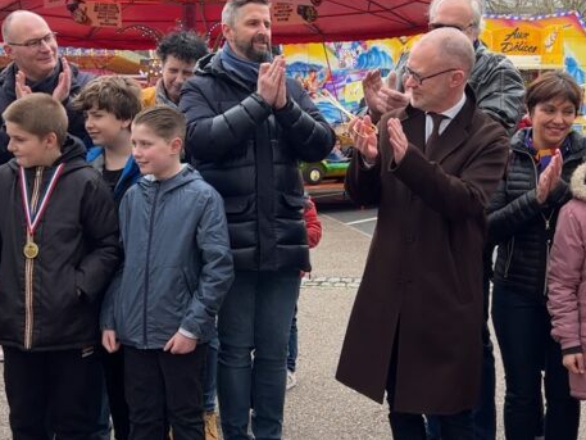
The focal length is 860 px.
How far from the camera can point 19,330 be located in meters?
3.46

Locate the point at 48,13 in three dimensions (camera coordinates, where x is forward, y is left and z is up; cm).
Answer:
(665, 188, 159)

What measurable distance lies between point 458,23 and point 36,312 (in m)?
2.20

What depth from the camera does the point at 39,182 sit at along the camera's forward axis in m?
3.57

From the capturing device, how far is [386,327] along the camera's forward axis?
3257mm

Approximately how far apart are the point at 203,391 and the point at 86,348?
0.52 m

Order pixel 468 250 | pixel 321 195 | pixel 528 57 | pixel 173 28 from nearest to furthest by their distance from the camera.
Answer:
pixel 468 250 < pixel 173 28 < pixel 321 195 < pixel 528 57

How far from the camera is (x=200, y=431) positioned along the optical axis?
352cm

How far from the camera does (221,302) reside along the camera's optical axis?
11.2 feet

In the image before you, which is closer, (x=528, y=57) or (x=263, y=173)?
(x=263, y=173)

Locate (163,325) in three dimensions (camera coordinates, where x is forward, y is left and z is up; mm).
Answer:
(3393, 504, -409)

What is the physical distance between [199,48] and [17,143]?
1.36m

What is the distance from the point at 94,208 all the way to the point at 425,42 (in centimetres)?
148

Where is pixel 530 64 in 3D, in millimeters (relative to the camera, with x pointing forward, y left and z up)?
(18326, -5104, 3339)

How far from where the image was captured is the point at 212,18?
22.5 feet

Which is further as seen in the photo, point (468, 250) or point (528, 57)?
point (528, 57)

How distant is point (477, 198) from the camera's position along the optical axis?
10.2 feet

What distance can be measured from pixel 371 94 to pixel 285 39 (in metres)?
3.76

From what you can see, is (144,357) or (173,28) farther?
(173,28)

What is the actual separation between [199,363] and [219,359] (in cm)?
31

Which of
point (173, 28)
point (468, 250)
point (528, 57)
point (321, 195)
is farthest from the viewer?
point (528, 57)

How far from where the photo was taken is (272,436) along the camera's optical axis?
12.9 feet

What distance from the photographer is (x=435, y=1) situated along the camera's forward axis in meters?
3.92
